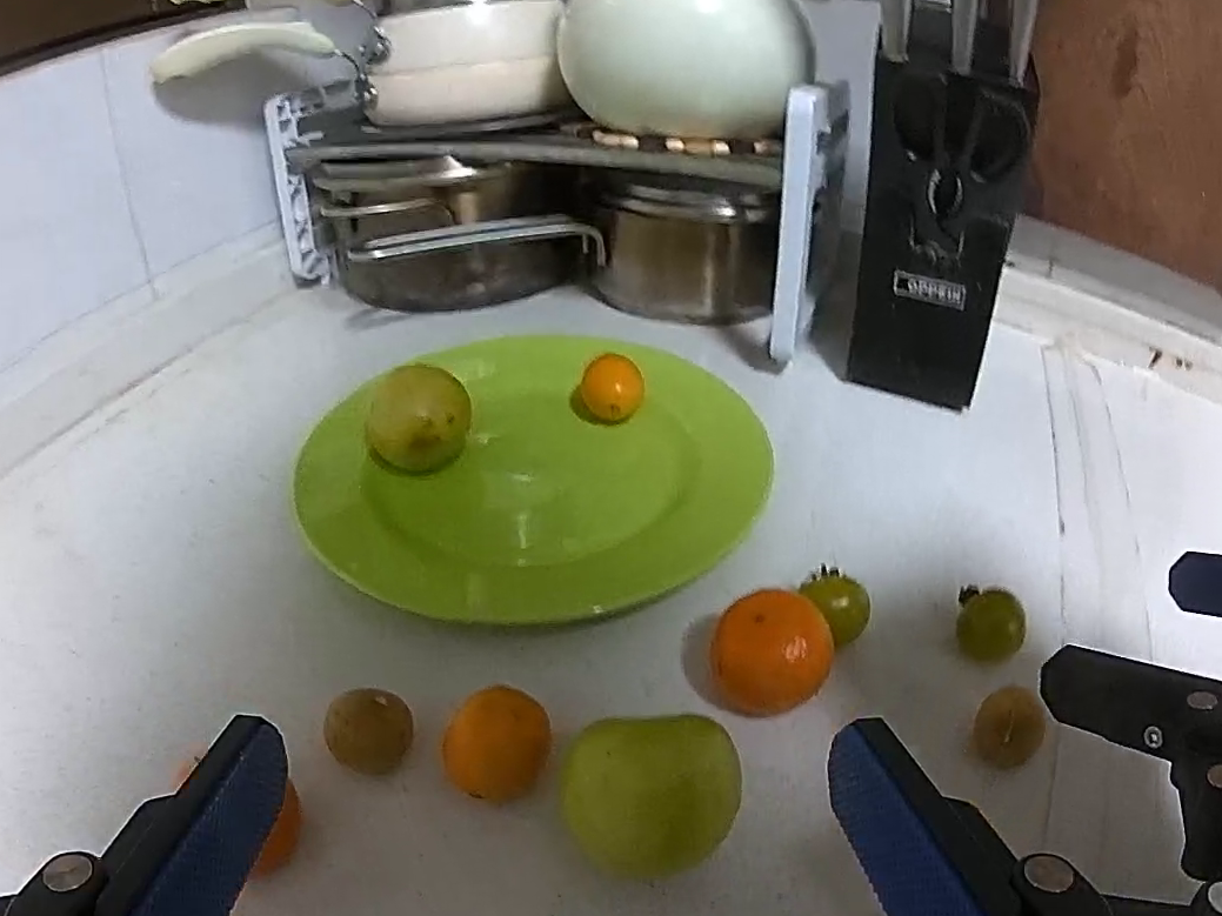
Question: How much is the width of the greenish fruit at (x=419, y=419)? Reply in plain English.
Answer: I'd say 0.048 m.

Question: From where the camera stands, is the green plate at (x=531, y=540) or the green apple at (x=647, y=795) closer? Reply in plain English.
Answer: Looks like the green apple.

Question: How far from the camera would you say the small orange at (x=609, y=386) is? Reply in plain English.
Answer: Looks like 0.352 m.

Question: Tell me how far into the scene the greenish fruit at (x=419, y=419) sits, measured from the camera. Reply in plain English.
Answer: It's 0.315 m away.

